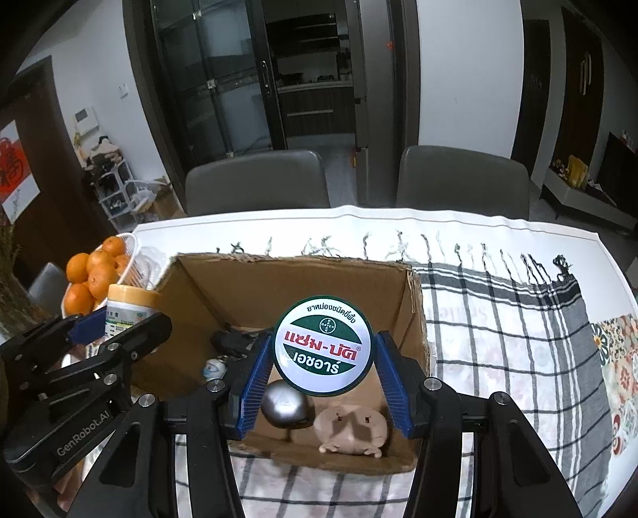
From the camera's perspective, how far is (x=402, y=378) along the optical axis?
8.3 centimetres

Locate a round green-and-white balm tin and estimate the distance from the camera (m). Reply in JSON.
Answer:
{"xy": [323, 346], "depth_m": 0.109}

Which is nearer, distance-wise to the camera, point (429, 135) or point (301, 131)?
point (429, 135)

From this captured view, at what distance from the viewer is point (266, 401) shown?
23.9cm

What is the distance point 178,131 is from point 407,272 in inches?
67.48

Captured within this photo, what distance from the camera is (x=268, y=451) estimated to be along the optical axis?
0.372ft

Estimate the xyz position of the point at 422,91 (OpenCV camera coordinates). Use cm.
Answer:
(47.1, -86.5, 85.0)

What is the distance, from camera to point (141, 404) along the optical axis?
0.06 metres

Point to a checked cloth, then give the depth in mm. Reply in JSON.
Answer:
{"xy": [498, 339], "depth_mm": 272}

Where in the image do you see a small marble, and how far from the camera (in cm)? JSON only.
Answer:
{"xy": [214, 368], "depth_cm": 26.7}

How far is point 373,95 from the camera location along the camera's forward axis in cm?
109.1

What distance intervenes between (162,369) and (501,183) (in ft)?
2.33

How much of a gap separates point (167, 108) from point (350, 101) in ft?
7.11

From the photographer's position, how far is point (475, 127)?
91.8 centimetres

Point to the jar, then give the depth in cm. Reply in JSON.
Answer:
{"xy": [127, 309], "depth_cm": 11.0}

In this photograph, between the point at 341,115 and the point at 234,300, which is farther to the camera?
the point at 341,115

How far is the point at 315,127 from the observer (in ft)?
9.03

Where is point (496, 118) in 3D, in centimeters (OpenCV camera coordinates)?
(90.3, -81.3, 84.1)

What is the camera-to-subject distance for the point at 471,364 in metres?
0.26

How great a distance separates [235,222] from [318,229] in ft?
0.63

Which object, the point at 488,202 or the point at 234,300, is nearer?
the point at 234,300
